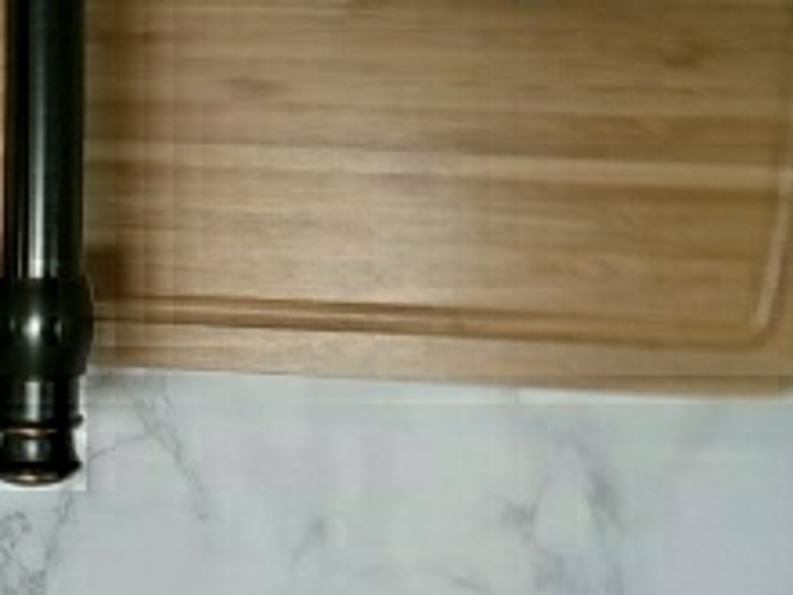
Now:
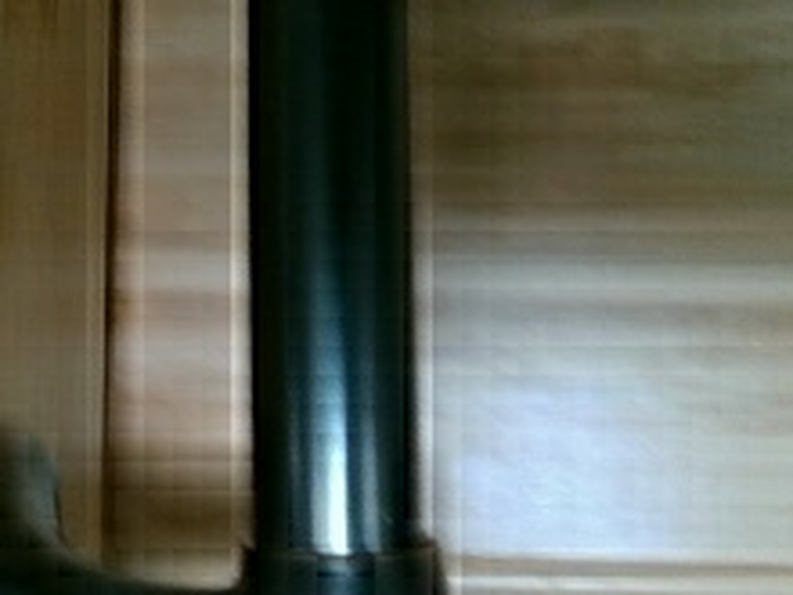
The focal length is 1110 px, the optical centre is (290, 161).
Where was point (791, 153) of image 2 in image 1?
[170, 82]
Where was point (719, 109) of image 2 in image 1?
[135, 56]
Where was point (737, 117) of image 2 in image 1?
[144, 61]
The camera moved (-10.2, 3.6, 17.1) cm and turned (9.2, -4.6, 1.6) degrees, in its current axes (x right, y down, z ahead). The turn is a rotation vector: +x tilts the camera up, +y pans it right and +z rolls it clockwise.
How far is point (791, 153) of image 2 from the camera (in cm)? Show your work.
Same point in image 1: (170, 82)
Lens distortion: small
Without the rotation = (170, 82) rotated by (-9.2, 4.6, -1.6) degrees = (260, 263)
Shift in x = 260 - 791 = -531 px
Pixels from centre = 260 - 290 = -30 px
Depth = (focal length · move right - pixels from centre · move ahead) / shift = (1110 · (-10.2) - (-30) · 17.1) / (-531) = (-11322 - (-513)) / (-531) = -10809 / (-531) = 20.4 cm
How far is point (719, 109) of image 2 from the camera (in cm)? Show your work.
Same point in image 1: (135, 56)
Lens distortion: small
Without the rotation = (135, 56) rotated by (-9.2, 4.6, -1.6) degrees = (225, 238)
Shift in x = 225 - 719 = -494 px
Pixels from centre = 225 - 290 = -65 px
Depth = (focal length · move right - pixels from centre · move ahead) / shift = (1110 · (-10.2) - (-65) · 17.1) / (-494) = (-11322 - (-1111.5)) / (-494) = -10210.5 / (-494) = 20.7 cm
